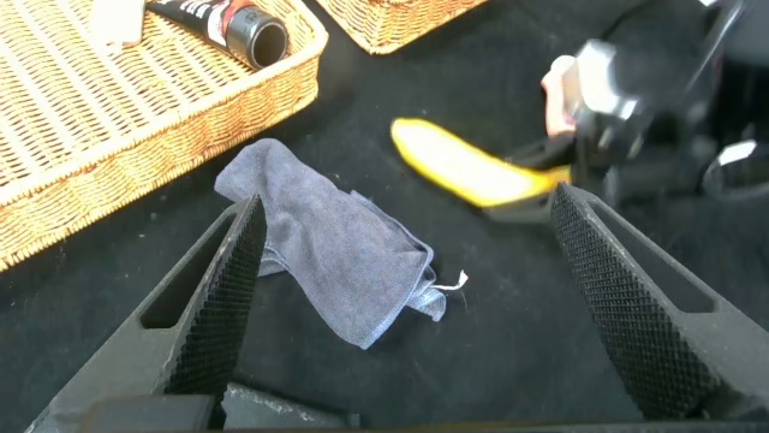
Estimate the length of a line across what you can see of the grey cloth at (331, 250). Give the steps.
True size ≈ 15.9 cm
Opposite edges: (225, 168), (403, 306)
Size in the image = √((403 - 225)² + (306 - 168)²) = 225 px
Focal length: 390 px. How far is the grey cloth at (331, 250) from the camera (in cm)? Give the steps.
Depth = focal length × true size / size in the image = 390 × 15.9 / 225 = 27.6 cm
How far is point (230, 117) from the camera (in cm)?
30.0
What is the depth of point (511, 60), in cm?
45.9
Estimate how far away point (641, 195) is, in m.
0.25
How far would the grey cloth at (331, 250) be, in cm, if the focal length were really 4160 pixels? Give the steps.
Depth = focal length × true size / size in the image = 4160 × 15.9 / 225 = 294.0 cm
